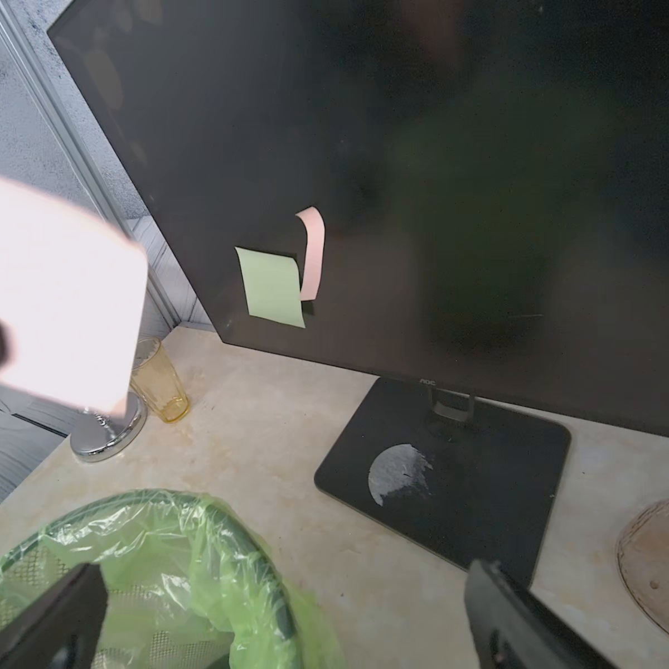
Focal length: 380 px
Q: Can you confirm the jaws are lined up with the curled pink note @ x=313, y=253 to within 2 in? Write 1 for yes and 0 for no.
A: 1
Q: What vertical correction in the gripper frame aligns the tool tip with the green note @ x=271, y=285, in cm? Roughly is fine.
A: Move the gripper 3 cm down.
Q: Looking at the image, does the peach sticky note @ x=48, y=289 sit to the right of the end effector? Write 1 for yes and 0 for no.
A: 0
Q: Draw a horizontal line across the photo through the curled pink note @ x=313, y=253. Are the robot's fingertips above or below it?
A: In the photo, the robot's fingertips are below the curled pink note @ x=313, y=253.
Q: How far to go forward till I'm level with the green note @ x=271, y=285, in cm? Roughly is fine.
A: Approximately 30 cm.
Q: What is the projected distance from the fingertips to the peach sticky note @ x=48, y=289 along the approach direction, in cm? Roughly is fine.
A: 7 cm or so.
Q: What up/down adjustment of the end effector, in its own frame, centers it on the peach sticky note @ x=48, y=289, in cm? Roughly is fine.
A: Move the gripper 4 cm up.
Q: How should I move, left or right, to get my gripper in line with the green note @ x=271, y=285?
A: Left for the green note @ x=271, y=285.
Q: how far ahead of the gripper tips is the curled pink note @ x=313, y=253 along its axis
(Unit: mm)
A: 261 mm.
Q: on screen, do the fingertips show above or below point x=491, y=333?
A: The fingertips appear below point x=491, y=333 in the 2D image.
